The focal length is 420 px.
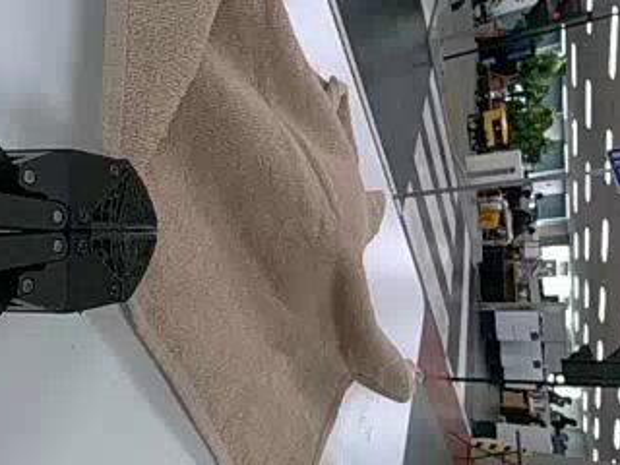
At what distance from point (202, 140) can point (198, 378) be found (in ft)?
0.503

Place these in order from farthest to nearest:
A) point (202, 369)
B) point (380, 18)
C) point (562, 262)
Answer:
1. point (562, 262)
2. point (380, 18)
3. point (202, 369)

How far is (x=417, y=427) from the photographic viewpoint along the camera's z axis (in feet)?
12.252

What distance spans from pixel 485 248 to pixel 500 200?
1.183 metres

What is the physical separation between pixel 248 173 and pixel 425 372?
14.101ft

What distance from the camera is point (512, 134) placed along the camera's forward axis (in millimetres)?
9790

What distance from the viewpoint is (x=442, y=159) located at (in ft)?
20.186

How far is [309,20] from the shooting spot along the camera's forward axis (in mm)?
438

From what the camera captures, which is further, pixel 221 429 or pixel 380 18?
pixel 380 18

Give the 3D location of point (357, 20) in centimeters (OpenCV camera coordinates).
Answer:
(36.7, -165.7, 326.3)

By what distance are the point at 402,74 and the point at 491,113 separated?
4.876m

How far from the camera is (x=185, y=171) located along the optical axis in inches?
10.53

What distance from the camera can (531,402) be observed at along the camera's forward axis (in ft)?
25.971

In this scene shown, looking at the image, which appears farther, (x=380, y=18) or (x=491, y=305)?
(x=491, y=305)

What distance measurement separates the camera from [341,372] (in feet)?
1.295

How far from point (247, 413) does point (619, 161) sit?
132.80 inches

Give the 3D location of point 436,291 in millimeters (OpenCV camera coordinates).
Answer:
(1505, 704, 5048)

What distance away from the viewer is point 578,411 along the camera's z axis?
304.53 inches

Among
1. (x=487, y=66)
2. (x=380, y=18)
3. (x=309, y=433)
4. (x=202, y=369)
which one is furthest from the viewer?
(x=487, y=66)

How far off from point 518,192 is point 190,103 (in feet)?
35.947

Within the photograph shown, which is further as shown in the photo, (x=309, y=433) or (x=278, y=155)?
(x=309, y=433)

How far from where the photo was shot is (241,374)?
11.71 inches

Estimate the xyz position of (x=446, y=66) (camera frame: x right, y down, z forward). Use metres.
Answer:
(2.258, -2.752, 6.991)
